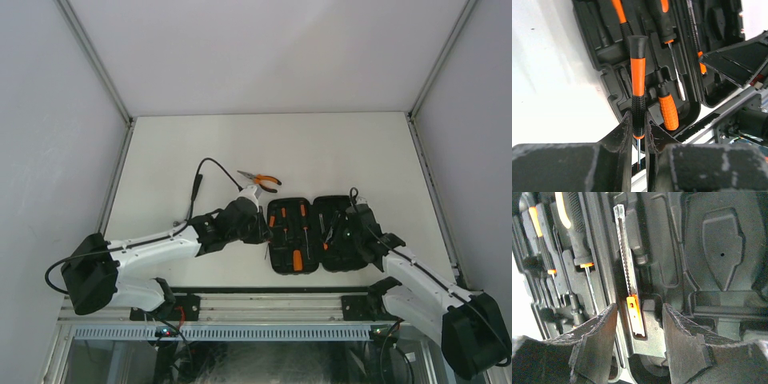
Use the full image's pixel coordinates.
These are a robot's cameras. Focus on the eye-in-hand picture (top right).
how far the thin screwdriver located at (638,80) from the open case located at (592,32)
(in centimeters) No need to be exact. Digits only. 9
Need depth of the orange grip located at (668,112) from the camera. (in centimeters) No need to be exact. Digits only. 25
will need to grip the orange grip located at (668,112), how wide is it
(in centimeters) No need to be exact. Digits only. 3
